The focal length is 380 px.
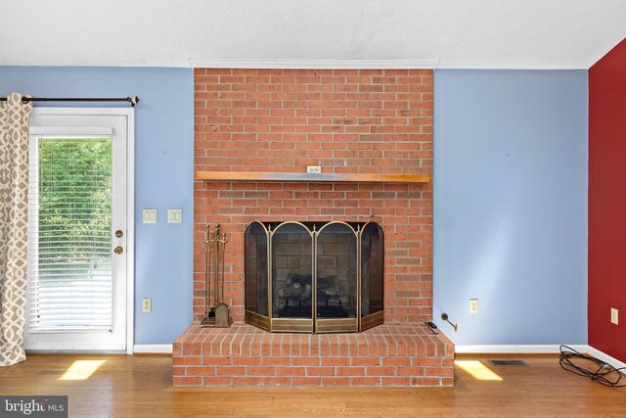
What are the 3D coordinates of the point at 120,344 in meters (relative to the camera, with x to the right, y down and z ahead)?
(-1.48, 1.04, 2.95)

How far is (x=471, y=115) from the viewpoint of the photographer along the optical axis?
9.84 feet

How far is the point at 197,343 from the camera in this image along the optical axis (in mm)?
2473

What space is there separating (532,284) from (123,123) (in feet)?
11.2

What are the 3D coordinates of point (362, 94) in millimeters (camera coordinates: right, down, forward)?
(381, -883, 2951)

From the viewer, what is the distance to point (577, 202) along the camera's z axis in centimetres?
301

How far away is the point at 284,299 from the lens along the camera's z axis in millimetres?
2748

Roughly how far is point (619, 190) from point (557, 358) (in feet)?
4.35

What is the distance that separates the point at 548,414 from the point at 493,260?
45.1 inches

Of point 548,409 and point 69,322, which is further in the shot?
point 69,322

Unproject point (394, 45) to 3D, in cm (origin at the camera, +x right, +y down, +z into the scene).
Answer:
(57, -115, 268)

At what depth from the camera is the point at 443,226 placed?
2.99m

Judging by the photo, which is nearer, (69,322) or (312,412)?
(312,412)

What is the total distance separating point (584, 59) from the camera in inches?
114

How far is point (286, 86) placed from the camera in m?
2.95

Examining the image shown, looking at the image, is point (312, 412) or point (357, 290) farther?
point (357, 290)

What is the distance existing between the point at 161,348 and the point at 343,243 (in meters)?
1.63

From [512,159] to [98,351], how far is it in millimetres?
3542

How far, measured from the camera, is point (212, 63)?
9.52 feet

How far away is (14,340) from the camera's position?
276cm

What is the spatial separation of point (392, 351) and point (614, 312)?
1.66 m
